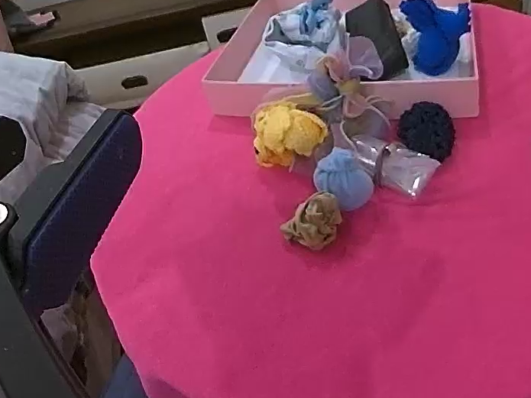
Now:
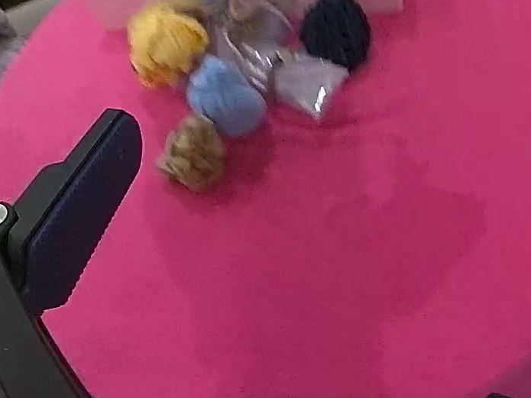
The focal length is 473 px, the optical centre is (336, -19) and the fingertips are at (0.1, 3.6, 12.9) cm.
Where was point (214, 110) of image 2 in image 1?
[338, 189]
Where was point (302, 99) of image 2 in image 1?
[403, 183]
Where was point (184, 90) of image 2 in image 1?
[309, 171]
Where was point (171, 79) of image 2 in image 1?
[288, 161]
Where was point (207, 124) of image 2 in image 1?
[333, 199]
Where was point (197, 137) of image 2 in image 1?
[325, 208]
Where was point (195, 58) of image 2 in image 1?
[319, 146]
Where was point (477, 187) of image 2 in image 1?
out of view
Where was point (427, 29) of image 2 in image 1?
[498, 132]
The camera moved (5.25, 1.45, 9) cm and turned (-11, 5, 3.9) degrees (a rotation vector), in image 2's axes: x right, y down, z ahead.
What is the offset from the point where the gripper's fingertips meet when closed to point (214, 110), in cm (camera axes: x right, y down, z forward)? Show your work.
In image 1: (338, 189)
Lens distortion: too large to triangulate
Depth: about 27.0 cm
Right of the camera: about -7.4 cm
Down from the camera: about 7.8 cm
From the fingertips = (right, down, depth) - fingertips = (-7.4, 7.8, 27.0) - (0.1, 3.6, 12.9) = (-7.5, 4.2, 14.1) cm
Between the fingers? no
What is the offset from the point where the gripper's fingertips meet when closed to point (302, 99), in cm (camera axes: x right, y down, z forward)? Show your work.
In image 1: (403, 183)
Lens distortion: too large to triangulate
Depth: about 29.6 cm
Right of the camera = (x - centre x) * depth / focal length = (302 - 336) * 29.6 / 473 = -2.1 cm
Down from the camera = (y - centre y) * depth / focal length = (99 - (-19)) * 29.6 / 473 = 7.4 cm
From the fingertips = (right, down, depth) - fingertips = (-2.1, 7.4, 29.6) - (0.1, 3.6, 12.9) = (-2.2, 3.8, 16.7) cm
Between the fingers? no
